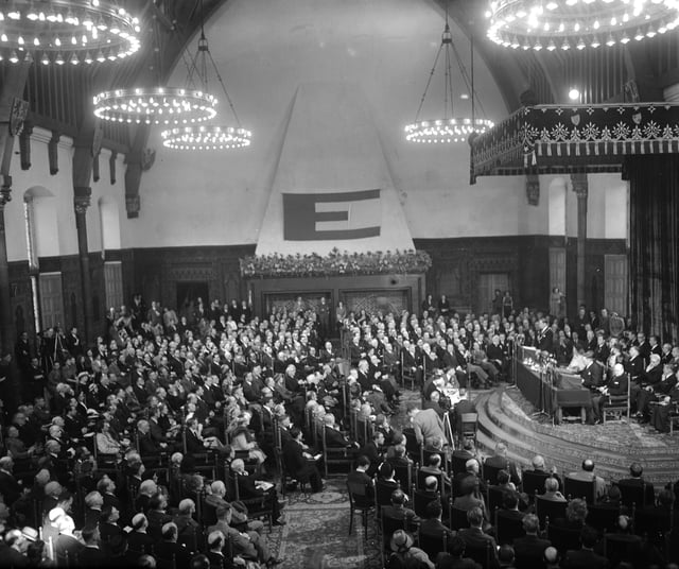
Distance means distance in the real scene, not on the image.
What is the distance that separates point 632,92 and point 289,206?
13600 mm

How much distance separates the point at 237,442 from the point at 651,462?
6247 millimetres

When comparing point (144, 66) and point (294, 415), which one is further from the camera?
point (144, 66)

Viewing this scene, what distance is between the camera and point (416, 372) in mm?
17203

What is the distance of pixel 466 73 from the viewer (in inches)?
1039

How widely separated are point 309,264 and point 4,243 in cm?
1142

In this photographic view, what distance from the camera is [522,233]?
1051 inches

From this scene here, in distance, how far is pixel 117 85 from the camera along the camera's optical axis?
21531 mm

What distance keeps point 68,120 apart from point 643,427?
16805 mm

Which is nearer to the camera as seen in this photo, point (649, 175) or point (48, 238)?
point (649, 175)

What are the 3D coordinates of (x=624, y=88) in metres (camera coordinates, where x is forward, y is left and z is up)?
(16.58, -6.68, 4.59)

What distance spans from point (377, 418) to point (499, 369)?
6924 mm

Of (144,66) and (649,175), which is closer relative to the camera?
(649,175)

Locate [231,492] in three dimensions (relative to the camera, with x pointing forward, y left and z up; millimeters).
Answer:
(9500, 1447, -2787)

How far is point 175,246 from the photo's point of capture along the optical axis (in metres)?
27.3

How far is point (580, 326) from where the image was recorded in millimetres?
19609

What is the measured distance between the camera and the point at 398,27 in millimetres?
25359

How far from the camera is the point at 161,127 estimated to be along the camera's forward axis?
2673 centimetres

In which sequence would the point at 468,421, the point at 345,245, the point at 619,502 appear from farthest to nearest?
the point at 345,245 > the point at 468,421 > the point at 619,502

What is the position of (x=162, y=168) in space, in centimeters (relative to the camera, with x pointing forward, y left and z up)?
(2709, 677, 445)

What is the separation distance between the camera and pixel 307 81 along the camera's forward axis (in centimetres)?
2627

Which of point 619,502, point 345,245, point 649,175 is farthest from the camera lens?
point 345,245

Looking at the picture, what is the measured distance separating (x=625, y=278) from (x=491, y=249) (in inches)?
284
